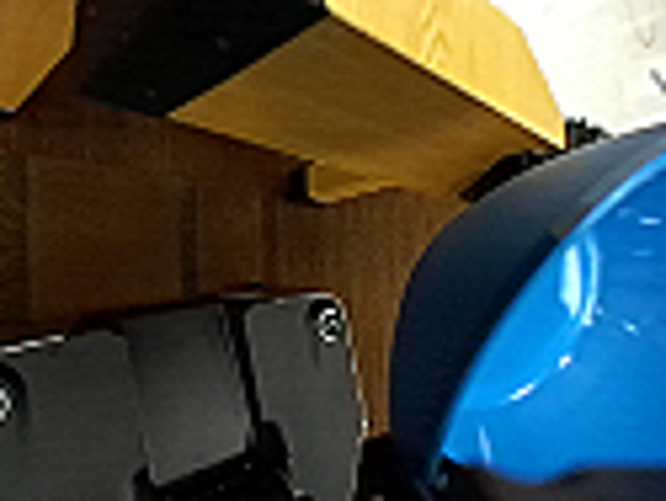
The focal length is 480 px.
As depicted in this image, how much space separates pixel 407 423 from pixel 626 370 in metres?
0.10

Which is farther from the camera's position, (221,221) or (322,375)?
(221,221)

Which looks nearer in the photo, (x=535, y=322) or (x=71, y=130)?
(x=535, y=322)

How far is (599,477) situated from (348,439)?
85.5cm

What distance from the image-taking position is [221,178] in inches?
42.37

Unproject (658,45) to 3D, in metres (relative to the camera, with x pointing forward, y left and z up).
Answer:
(0.623, -0.406, 0.258)

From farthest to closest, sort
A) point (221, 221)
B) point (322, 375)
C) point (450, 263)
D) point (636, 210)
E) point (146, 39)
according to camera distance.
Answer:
1. point (221, 221)
2. point (322, 375)
3. point (146, 39)
4. point (636, 210)
5. point (450, 263)

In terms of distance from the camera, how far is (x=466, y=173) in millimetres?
391

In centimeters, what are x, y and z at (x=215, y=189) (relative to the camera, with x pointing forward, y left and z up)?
(106.6, 26.1, 13.6)

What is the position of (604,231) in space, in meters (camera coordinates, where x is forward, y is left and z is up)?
(0.165, -0.090, 0.006)

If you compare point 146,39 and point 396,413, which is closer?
point 396,413

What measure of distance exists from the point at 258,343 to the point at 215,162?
47.6 cm

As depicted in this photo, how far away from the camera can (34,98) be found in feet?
2.72

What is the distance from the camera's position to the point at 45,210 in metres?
0.83

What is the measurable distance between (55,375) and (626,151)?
2.094 feet

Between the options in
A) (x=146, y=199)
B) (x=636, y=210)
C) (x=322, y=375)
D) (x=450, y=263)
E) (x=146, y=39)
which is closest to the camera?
(x=450, y=263)

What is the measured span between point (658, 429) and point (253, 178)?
3.398 ft

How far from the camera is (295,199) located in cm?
122.4

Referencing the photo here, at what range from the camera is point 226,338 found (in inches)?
30.57

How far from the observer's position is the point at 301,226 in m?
1.23

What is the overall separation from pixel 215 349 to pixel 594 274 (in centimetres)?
66.5

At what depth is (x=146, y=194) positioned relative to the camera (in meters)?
0.96

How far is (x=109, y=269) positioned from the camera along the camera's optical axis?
89.4cm
